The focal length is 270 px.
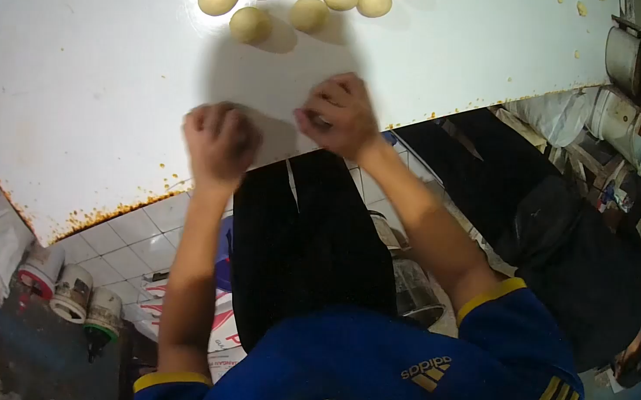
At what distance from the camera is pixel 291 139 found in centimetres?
39.9

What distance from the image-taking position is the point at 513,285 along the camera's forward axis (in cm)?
25.1

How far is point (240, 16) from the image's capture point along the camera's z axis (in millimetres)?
250

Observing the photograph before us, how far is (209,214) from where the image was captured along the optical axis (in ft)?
1.172

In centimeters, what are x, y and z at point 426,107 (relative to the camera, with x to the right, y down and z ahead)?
(18.6, -15.9, 42.7)

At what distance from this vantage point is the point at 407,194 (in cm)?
38.2

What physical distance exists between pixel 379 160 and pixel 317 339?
253 mm

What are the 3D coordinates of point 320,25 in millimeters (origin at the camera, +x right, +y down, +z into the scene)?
(2, -213, 281)

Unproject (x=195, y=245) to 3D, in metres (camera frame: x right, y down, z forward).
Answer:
(-0.172, 0.065, 0.344)

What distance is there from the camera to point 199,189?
346mm

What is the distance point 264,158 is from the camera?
391 millimetres

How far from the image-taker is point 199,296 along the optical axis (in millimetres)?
338

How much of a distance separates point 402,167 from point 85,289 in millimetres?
2075

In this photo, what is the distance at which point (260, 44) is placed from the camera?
28.7cm

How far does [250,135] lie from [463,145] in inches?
36.81
